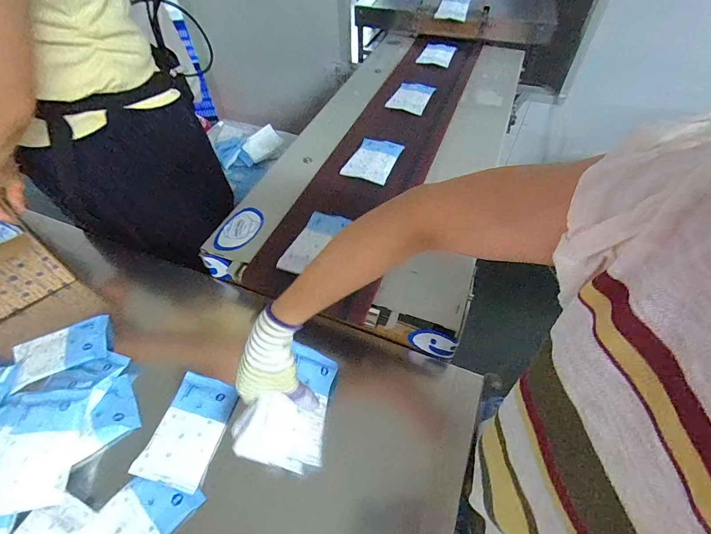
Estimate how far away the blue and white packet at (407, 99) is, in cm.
84.3
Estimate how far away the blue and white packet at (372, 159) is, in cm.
68.3
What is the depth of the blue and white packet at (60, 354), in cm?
52.8
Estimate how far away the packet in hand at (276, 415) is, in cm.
44.2
